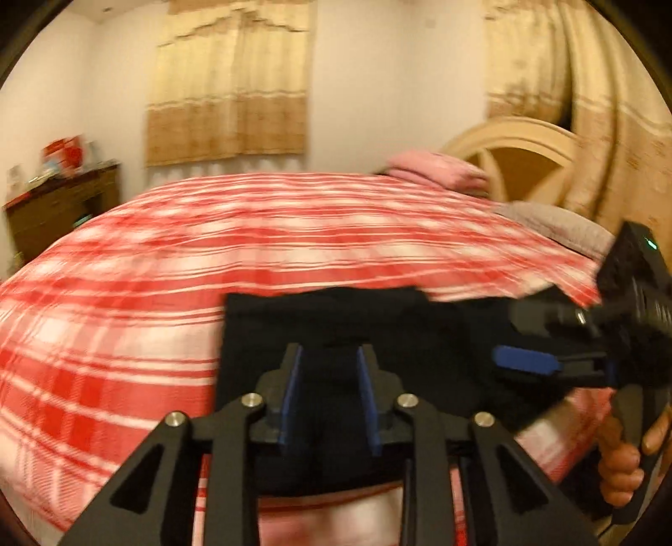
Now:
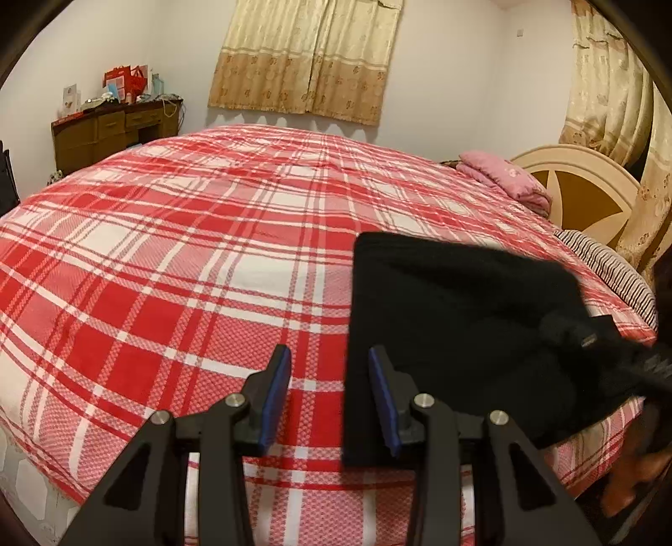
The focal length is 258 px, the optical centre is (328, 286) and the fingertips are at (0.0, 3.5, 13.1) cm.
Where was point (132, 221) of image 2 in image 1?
[69, 313]
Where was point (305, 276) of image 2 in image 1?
[191, 338]
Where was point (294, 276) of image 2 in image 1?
[182, 339]
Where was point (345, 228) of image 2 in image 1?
[233, 282]
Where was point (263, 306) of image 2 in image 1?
[160, 369]
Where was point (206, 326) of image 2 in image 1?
[123, 392]
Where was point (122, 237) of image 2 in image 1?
[63, 327]
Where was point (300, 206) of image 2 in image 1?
[203, 267]
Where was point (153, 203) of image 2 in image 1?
[85, 291]
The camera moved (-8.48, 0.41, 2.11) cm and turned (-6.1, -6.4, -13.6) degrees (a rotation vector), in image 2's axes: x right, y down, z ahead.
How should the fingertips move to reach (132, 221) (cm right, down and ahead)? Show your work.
In image 1: (69, 313)
Lens distortion: too large to triangulate
Depth: about 19.9 cm
Right of the camera: about -19.9 cm
Down from the camera: about -6.5 cm
From the fingertips = (right, down, depth) - fingertips = (-19.9, -6.5, 19.9) - (0.0, 3.5, 13.1) = (-19.9, -10.0, 6.8) cm
Between the fingers? no
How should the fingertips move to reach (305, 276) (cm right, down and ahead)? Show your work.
In image 1: (191, 338)
Lens distortion: too large to triangulate
Depth: about 19.9 cm
Right of the camera = (x - centre x) * depth / focal length = (305 - 328) * 19.9 / 258 = -1.8 cm
Down from the camera = (y - centre y) * depth / focal length = (276 - 286) * 19.9 / 258 = -0.8 cm
From the fingertips = (right, down, depth) - fingertips = (-1.8, -0.8, 19.9) - (0.0, 3.5, 13.1) = (-1.8, -4.3, 6.8) cm
Between the fingers? no
